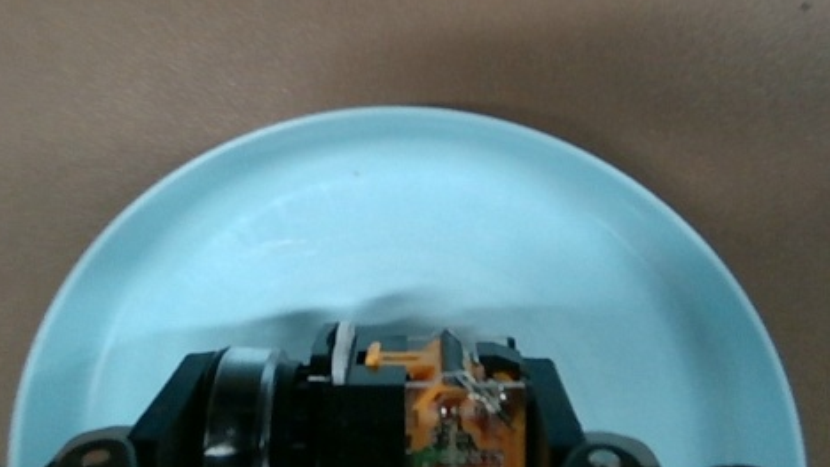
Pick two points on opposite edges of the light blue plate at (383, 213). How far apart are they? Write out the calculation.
True span ≈ 15.5 cm
Edges: (60, 290), (748, 302)
Span in pixels = √((748 − 60)² + (302 − 290)²) = 688 px
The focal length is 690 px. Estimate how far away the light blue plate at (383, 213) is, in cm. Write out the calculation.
Depth = focal length × true span ÷ span in pixels = 690 × 15.5 ÷ 688 = 15.5 cm
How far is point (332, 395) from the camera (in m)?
0.133
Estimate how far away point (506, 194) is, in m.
0.155
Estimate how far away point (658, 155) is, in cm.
16.6
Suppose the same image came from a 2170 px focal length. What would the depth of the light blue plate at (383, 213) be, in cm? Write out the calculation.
Depth = focal length × true span ÷ span in pixels = 2170 × 15.5 ÷ 688 = 48.9 cm
